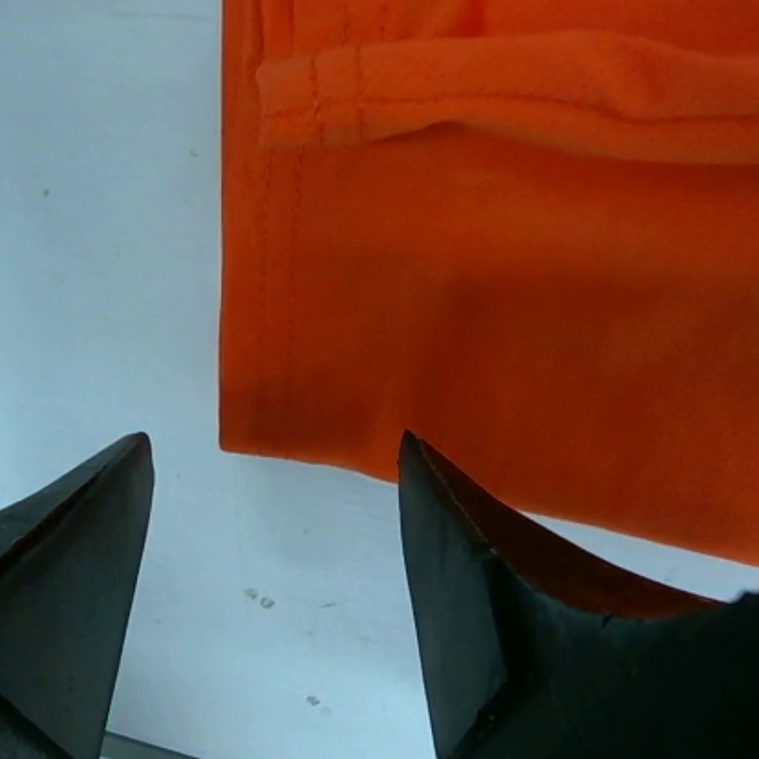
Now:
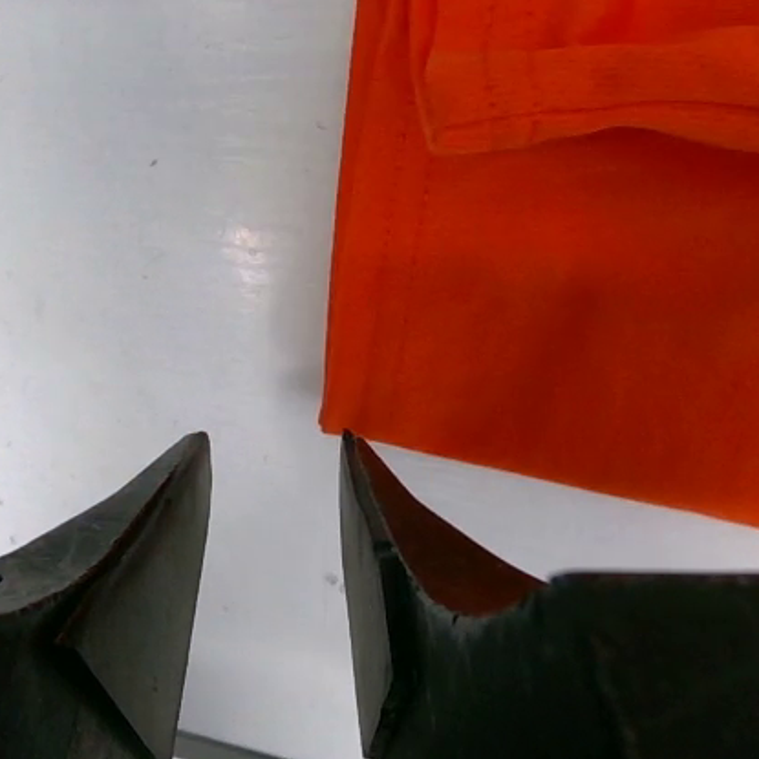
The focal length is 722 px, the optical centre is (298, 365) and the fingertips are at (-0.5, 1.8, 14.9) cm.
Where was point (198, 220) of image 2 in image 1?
[93, 246]
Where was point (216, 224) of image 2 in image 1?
[110, 250]
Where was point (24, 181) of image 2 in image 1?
out of view
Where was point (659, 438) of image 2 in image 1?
[547, 450]
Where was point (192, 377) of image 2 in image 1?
[103, 396]
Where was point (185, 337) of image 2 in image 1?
[93, 358]
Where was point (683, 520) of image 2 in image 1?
[583, 534]
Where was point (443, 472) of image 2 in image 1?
[343, 490]
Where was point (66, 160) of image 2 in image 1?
out of view
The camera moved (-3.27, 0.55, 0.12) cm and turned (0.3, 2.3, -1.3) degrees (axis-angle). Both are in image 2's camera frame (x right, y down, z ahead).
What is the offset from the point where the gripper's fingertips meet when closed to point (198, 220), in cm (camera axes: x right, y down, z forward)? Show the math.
Same point in image 1: (93, 246)
Lens distortion: small
Corrected for the turn = (93, 246) rotated by (-0.3, -2.3, 1.3) degrees = (64, 243)
Disparity in x = 64 - 198 = -134 px
Pixels from centre = 64 - 298 = -234 px
Depth = (focal length * move right - pixels from centre * move ahead) / disparity = (722 * (-3.27) - (-234) * 0.12) / (-134) = (-2360.94 - (-28.08)) / (-134) = -2332.86 / (-134) = 17.4 cm
Right of the camera = (x - centre x) * depth / focal length = (198 - 298) * 17.4 / 722 = -2.4 cm
Down from the camera = (y - centre y) * depth / focal length = (220 - 365) * 17.4 / 722 = -3.5 cm
Offset = (right, down, depth) - fingertips = (-2.4, -3.5, 17.4) - (-0.5, 1.8, 14.9) = (-1.9, -5.3, 2.5) cm
Is that point where the fingertips would close? no
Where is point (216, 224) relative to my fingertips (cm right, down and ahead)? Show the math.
Same point in image 1: (110, 250)
Lens distortion: small
Corrected for the turn = (110, 250) rotated by (-0.3, -2.3, 1.3) degrees = (82, 248)
Disparity in x = 82 - 216 = -134 px
Pixels from centre = 82 - 298 = -216 px
Depth = (focal length * move right - pixels from centre * move ahead) / disparity = (722 * (-3.27) - (-216) * 0.12) / (-134) = (-2360.94 - (-25.92)) / (-134) = -2335.02 / (-134) = 17.4 cm
Right of the camera = (x - centre x) * depth / focal length = (216 - 298) * 17.4 / 722 = -2.0 cm
Down from the camera = (y - centre y) * depth / focal length = (224 - 365) * 17.4 / 722 = -3.4 cm
Offset = (right, down, depth) - fingertips = (-2.0, -3.4, 17.4) - (-0.5, 1.8, 14.9) = (-1.5, -5.2, 2.5) cm
Is that point where the fingertips would close? no
